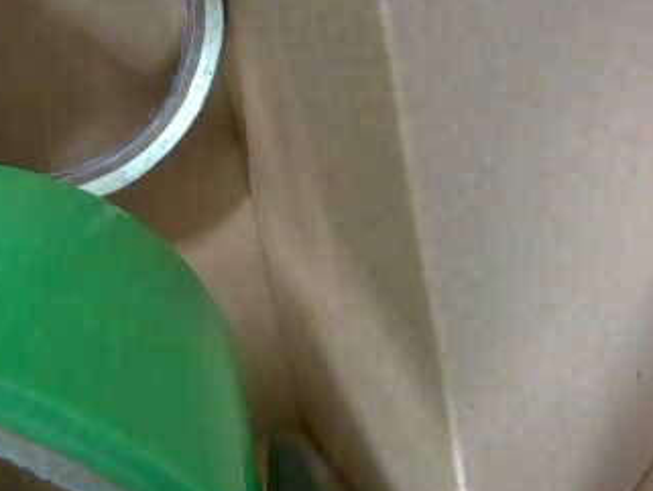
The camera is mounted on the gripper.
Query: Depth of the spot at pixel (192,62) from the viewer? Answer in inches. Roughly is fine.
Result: 6in
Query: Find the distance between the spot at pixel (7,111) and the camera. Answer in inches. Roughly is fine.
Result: 6in
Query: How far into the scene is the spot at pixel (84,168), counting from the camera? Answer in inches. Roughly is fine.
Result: 7in
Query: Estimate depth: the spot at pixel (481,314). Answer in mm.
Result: 111mm
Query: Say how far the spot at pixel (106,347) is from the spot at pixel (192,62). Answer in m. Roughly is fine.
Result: 0.10m
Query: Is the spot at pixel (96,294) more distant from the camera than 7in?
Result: no
